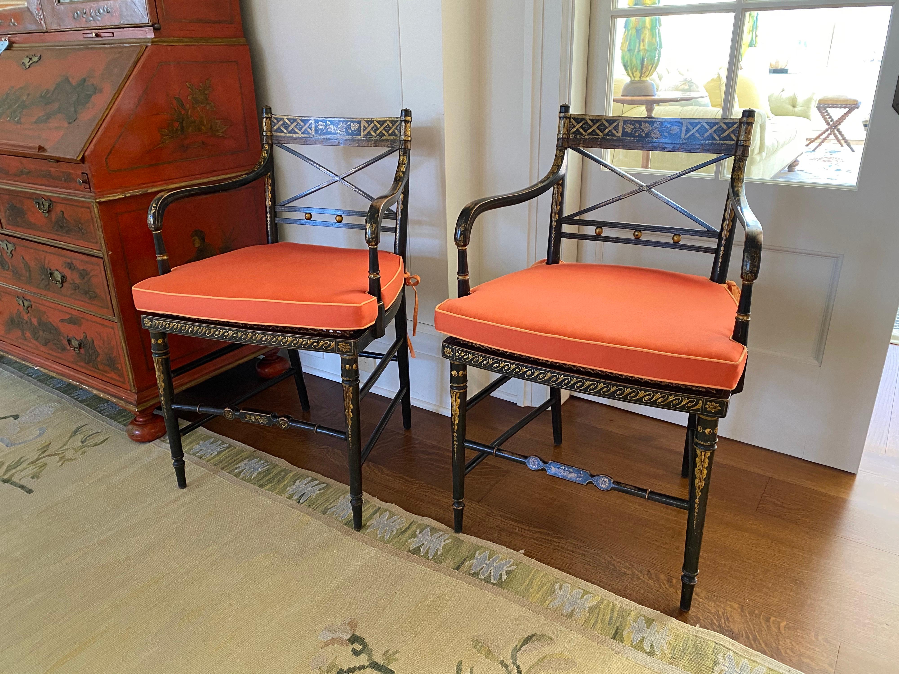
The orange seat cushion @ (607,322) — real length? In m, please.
about 0.48 meters
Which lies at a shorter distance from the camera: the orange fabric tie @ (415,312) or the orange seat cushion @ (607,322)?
the orange seat cushion
